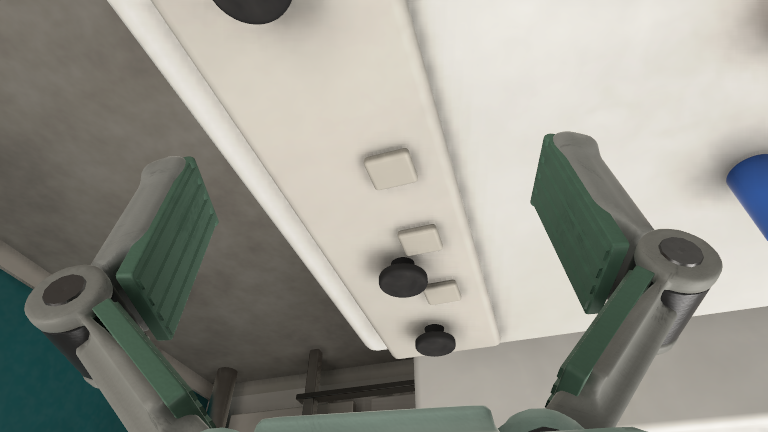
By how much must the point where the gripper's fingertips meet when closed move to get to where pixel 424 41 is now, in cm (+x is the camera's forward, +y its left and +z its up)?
(19.8, -3.3, 11.5)

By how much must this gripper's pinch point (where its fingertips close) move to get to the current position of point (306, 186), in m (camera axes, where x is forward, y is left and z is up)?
(0.282, 0.067, 0.015)

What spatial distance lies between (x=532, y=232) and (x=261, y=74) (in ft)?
1.038

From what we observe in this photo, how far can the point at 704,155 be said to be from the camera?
1.350 feet

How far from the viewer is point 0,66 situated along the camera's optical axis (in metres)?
1.311

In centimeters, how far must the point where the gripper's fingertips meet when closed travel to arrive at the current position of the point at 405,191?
28.7

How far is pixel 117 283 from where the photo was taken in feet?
0.333

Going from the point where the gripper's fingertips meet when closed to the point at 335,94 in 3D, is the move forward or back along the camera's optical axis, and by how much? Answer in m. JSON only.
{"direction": "forward", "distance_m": 0.211}

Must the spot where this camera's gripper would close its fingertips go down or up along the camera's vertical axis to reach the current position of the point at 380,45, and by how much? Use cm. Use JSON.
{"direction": "up", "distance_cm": 10.6}

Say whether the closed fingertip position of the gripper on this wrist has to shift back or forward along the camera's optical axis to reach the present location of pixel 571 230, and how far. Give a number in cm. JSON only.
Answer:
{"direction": "back", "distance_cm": 2.3}

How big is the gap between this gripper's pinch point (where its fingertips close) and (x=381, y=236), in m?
0.335

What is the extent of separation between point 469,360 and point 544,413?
1080 millimetres

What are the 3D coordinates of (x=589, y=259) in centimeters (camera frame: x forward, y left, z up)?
(10.5, -4.7, -1.0)

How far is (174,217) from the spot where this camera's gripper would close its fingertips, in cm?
5.4

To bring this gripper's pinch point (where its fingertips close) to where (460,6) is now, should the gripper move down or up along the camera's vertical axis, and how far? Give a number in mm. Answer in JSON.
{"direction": "up", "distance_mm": 132}

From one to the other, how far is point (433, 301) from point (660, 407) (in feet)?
2.188

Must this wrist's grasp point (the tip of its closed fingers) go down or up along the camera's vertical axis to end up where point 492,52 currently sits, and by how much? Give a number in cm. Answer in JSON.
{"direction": "up", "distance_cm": 10.9}

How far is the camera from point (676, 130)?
392 millimetres

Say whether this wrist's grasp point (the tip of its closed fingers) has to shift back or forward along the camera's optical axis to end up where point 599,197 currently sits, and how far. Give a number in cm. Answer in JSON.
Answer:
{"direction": "back", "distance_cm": 3.1}

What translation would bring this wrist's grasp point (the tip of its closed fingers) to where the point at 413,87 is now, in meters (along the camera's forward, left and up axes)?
(0.206, -0.025, 0.084)
